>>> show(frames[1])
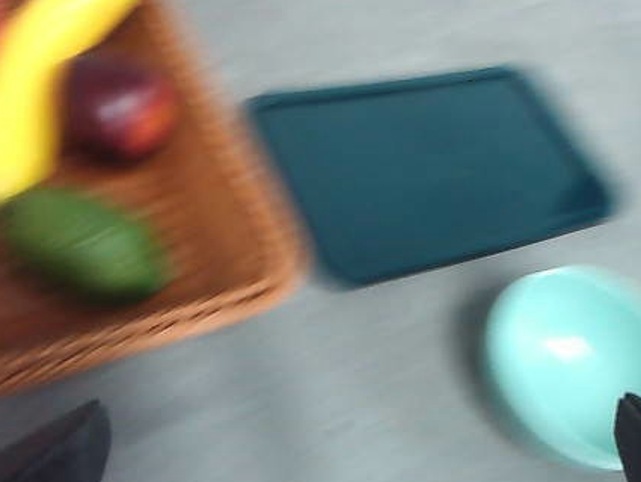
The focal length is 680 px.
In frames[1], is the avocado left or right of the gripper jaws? left
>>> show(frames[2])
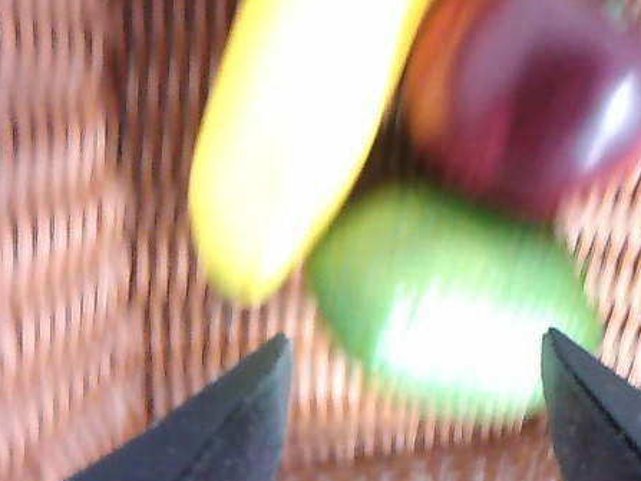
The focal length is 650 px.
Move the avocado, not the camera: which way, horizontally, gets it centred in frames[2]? left
